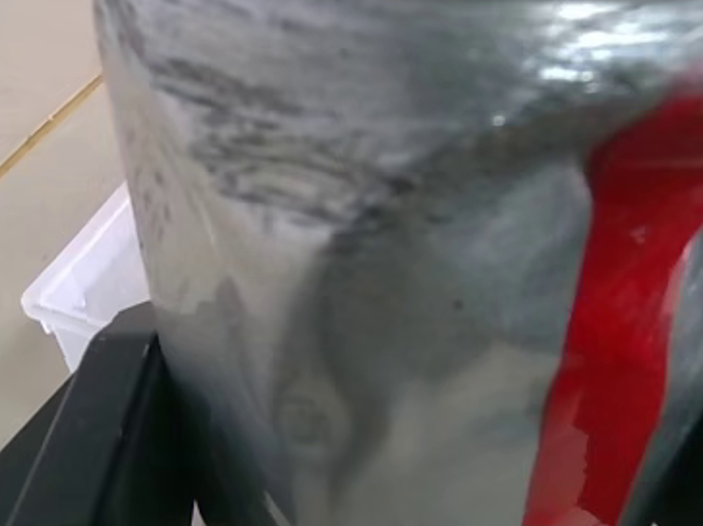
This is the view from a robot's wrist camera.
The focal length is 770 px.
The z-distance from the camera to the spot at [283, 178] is 2.4 inches.
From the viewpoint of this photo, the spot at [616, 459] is 2.5 inches away.
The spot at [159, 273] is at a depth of 2.5 inches.
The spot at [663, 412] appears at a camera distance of 2.5 inches.
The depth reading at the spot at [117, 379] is 2.7 inches.
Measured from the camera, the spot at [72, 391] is 2.7 inches away.
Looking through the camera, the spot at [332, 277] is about 2.4 inches away.
